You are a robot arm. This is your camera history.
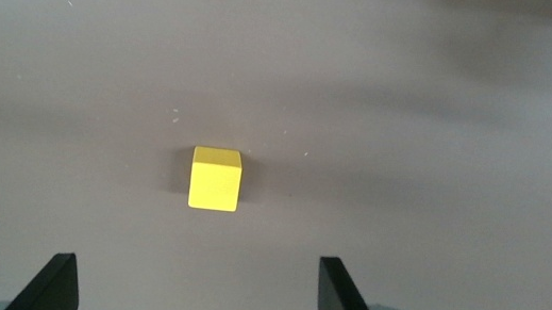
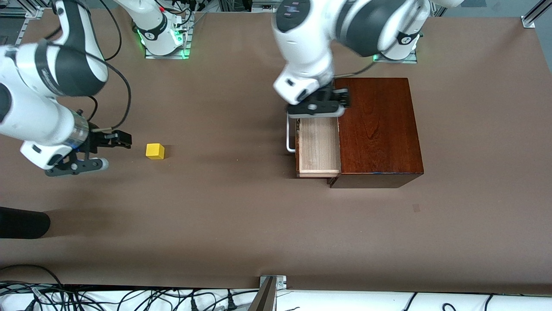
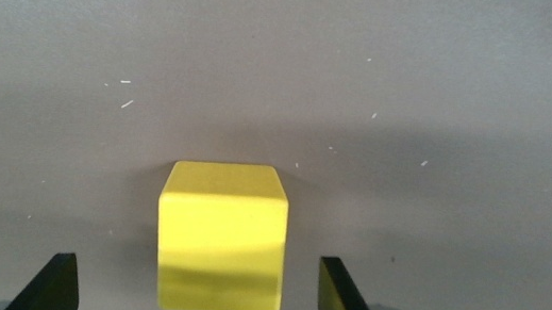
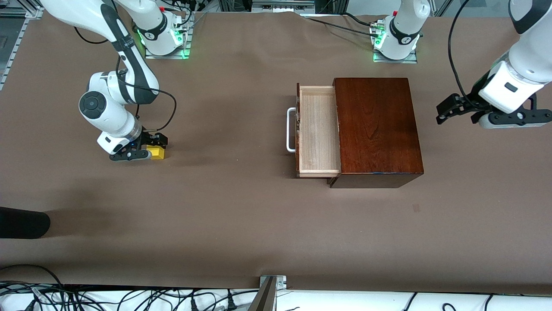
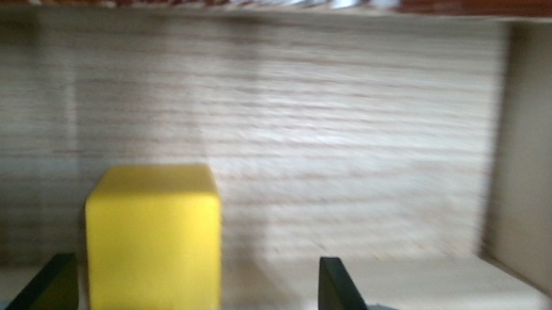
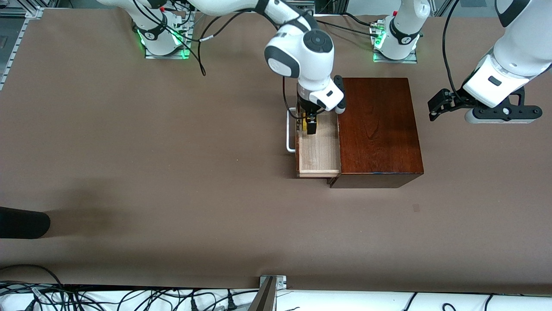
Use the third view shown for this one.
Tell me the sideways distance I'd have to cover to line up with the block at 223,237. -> 9 mm right
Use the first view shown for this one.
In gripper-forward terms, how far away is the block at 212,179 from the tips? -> ~246 mm
